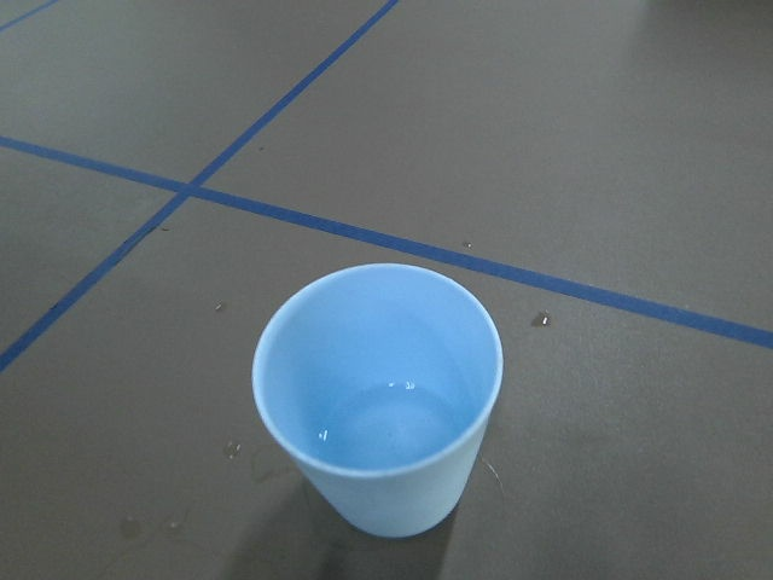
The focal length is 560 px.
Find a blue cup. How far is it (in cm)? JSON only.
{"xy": [377, 365], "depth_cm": 22.5}
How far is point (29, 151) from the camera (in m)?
0.43
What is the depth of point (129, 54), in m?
0.53
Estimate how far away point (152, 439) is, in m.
0.25
